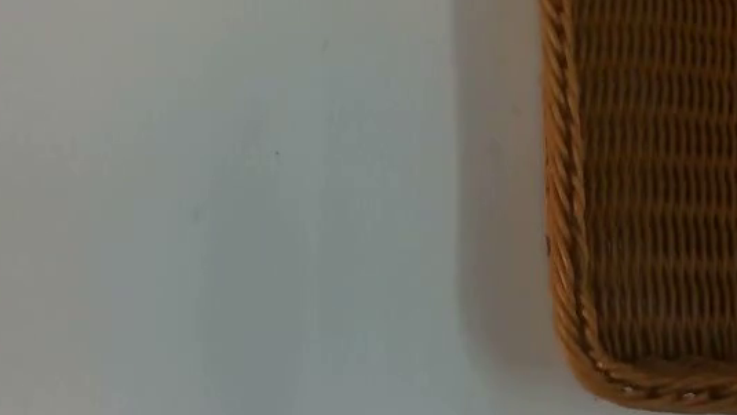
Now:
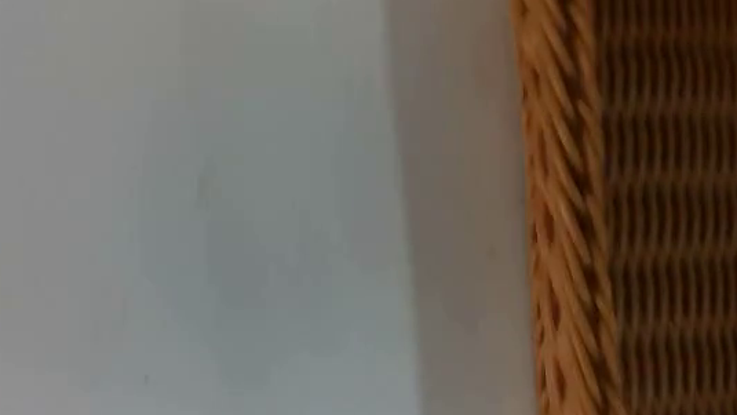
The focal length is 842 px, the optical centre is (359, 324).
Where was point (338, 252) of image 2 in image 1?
[416, 107]
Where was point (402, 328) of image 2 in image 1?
[458, 159]
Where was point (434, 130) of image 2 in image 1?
[488, 43]
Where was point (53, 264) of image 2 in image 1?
[236, 90]
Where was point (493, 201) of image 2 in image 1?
[528, 90]
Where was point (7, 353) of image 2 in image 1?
[203, 135]
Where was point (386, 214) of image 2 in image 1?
[451, 89]
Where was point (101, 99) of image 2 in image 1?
[276, 6]
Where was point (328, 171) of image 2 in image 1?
[414, 59]
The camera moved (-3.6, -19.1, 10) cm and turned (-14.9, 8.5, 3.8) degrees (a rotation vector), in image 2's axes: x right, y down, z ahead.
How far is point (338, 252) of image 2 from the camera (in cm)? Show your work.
Match in image 1: (416, 107)
Lens distortion: small
Without the rotation = (416, 107) rotated by (14.9, -8.5, -3.8) degrees = (265, -150)
Shift in y = -150 - 252 = -402 px
Pixels from centre = -150 - 324 = -474 px
Depth = (focal length * move down - pixels from centre * move ahead) / shift = (842 * (-19.1) - (-474) * 10) / (-402) = (-16082.2 - (-4740)) / (-402) = -11342.2 / (-402) = 28.2 cm
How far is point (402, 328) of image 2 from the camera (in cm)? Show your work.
Match in image 1: (458, 159)
Lens distortion: small
Without the rotation = (458, 159) rotated by (14.9, -8.5, -3.8) degrees = (315, -88)
Shift in y = -88 - 328 = -416 px
Pixels from centre = -88 - 324 = -412 px
Depth = (focal length * move down - pixels from centre * move ahead) / shift = (842 * (-19.1) - (-412) * 10) / (-416) = (-16082.2 - (-4120)) / (-416) = -11962.2 / (-416) = 28.8 cm
